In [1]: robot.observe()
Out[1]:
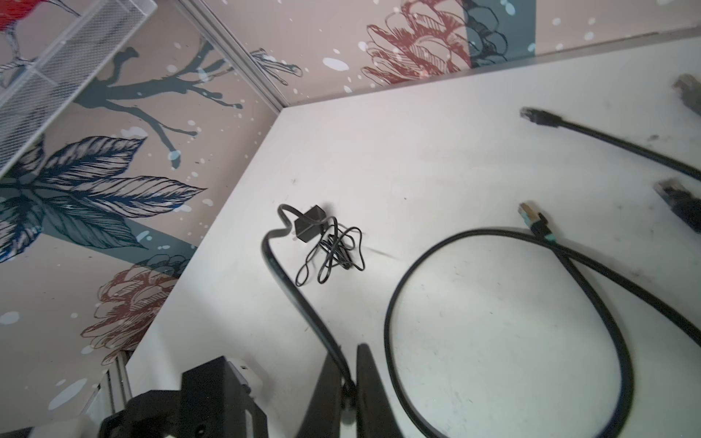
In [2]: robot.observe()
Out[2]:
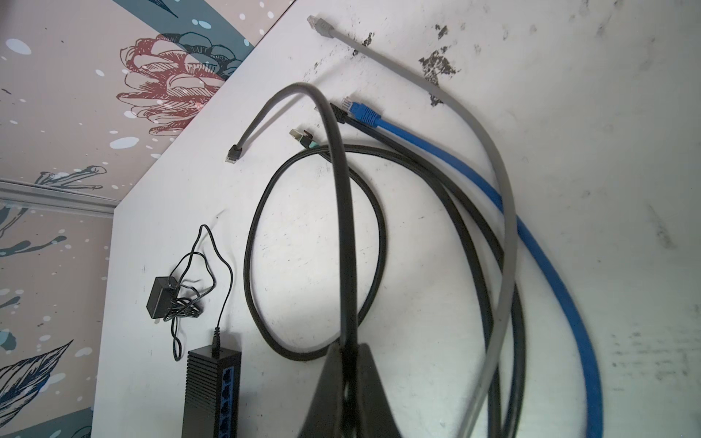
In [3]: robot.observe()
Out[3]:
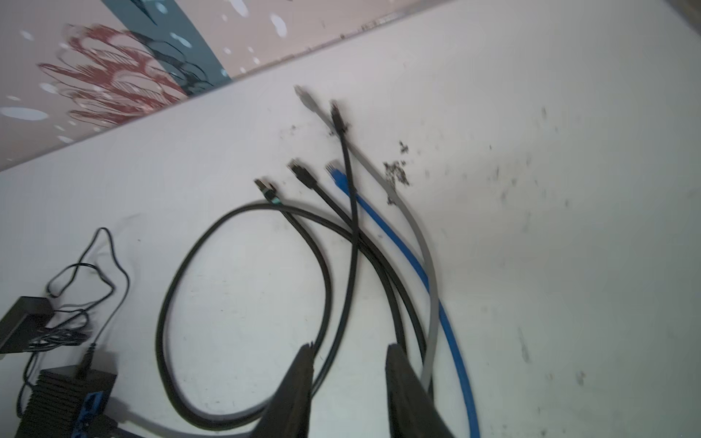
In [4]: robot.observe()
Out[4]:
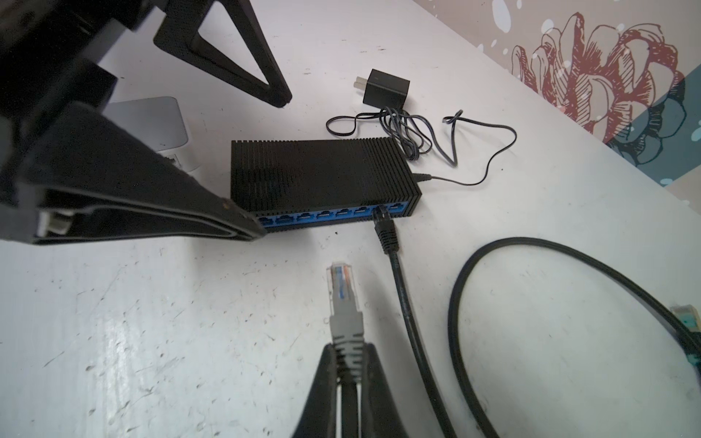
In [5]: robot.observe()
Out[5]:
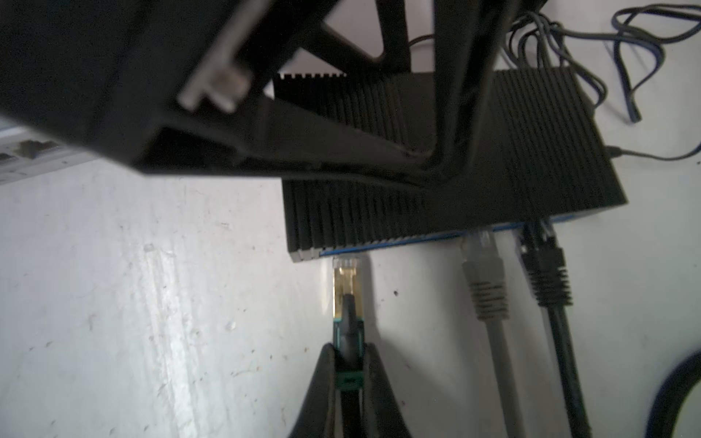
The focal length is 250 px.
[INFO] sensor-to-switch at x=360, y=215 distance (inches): 3.5
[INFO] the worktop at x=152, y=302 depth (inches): 3.8
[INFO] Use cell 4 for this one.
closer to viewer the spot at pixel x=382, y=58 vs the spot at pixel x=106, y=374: spot at pixel x=106, y=374
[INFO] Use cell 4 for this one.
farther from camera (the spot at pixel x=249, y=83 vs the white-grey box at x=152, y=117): white-grey box at x=152, y=117
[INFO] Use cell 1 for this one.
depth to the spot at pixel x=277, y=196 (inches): 20.7
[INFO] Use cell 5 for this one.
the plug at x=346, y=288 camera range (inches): 3.7
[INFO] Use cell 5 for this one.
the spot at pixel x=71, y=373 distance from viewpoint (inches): 3.5
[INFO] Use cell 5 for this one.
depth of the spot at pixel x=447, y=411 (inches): 3.9
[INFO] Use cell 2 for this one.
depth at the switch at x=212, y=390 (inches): 10.1
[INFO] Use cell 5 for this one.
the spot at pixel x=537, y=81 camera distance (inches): 4.5
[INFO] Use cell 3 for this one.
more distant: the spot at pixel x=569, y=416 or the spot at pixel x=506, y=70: spot at pixel x=506, y=70
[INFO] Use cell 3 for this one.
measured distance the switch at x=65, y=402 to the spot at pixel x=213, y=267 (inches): 6.4
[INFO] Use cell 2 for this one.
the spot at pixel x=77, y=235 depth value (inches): 25.1
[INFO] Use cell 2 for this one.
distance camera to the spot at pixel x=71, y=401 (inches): 21.4
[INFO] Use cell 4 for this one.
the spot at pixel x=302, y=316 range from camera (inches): 6.1
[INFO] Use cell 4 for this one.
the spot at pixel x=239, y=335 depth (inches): 5.6
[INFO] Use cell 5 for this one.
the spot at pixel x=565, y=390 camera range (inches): 4.1
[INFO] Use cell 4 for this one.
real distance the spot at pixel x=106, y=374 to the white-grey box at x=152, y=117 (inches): 6.6
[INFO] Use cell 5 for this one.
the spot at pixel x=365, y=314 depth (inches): 4.1
